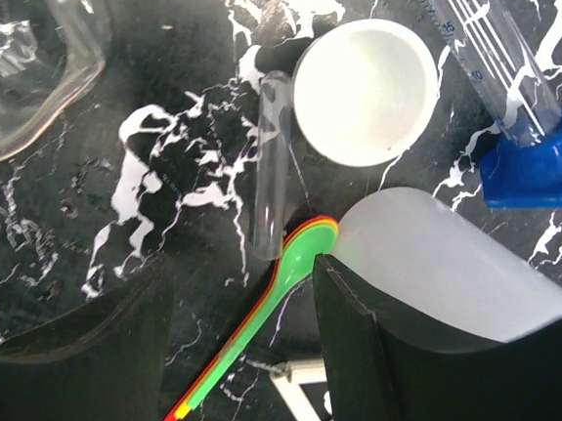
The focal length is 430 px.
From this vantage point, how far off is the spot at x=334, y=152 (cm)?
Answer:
13.9
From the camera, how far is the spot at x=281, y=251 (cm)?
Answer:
18.3
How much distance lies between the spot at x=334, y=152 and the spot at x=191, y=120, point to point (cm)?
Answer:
6.0
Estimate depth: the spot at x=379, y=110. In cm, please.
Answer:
13.9
